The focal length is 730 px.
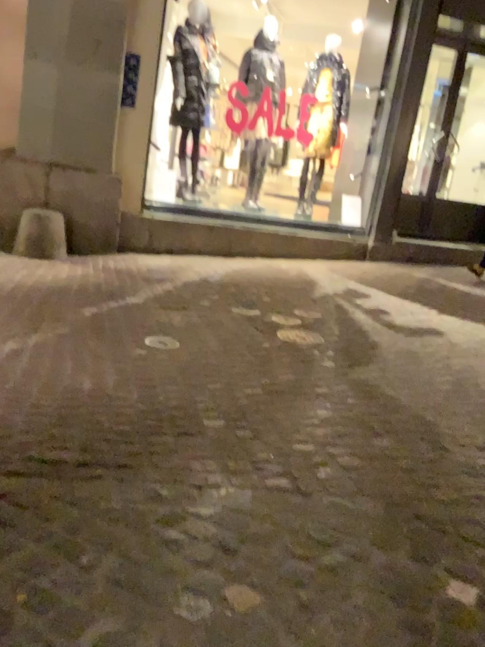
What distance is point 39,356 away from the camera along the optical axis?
364cm

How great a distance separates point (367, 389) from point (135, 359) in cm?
119

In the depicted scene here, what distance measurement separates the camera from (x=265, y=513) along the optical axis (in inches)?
88.5

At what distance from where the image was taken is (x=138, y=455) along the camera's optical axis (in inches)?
101

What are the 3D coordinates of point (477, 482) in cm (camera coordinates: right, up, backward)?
(86, -58, -266)

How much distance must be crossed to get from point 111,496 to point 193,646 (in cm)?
70

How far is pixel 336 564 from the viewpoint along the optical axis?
201cm

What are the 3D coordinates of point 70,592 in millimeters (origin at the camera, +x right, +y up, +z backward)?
(-421, -656, -1755)

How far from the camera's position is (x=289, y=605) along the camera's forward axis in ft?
5.96

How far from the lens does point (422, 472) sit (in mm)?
2697

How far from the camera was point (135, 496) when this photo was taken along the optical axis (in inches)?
88.6

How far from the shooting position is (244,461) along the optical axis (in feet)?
8.58

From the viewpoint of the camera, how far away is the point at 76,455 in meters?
2.50

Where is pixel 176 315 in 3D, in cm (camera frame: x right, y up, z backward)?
(-44, 6, -484)
